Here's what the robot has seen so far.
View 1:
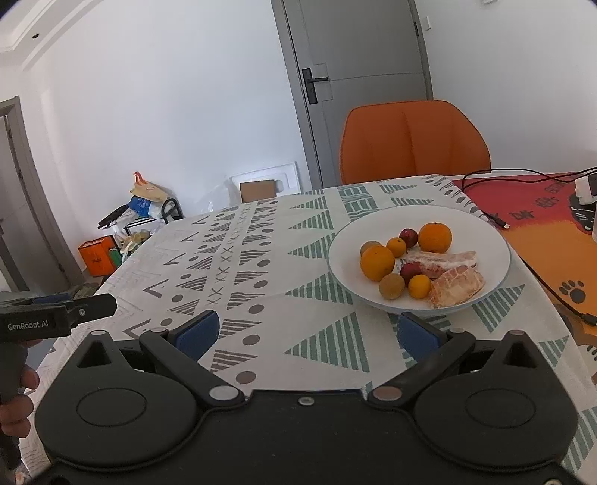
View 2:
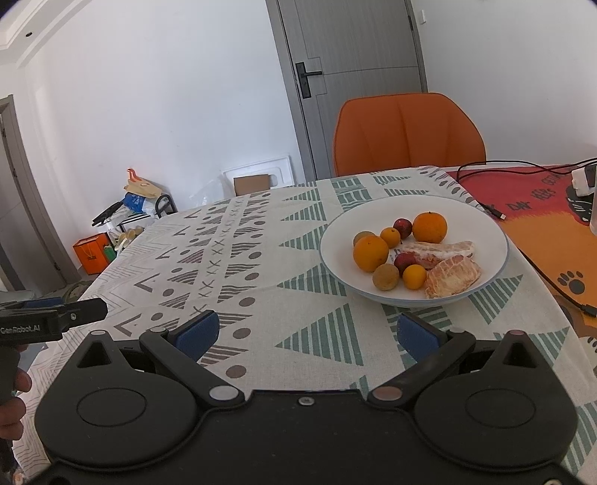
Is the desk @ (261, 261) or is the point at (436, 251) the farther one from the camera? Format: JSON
{"answer": "desk @ (261, 261)"}
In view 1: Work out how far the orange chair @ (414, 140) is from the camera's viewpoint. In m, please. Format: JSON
{"answer_m": 0.782}
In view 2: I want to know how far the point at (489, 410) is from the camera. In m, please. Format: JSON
{"answer_m": 0.043}
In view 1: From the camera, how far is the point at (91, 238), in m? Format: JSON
{"answer_m": 2.097}
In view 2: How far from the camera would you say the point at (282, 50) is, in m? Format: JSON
{"answer_m": 1.371}
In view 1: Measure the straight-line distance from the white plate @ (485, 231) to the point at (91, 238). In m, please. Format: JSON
{"answer_m": 2.931}
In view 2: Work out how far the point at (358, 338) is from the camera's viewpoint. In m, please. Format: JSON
{"answer_m": 0.231}
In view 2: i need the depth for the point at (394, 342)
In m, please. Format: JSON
{"answer_m": 0.217}
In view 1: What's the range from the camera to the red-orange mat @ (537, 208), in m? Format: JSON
{"answer_m": 0.371}
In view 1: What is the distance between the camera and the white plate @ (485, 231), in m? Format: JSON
{"answer_m": 0.287}
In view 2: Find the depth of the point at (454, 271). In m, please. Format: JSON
{"answer_m": 0.239}
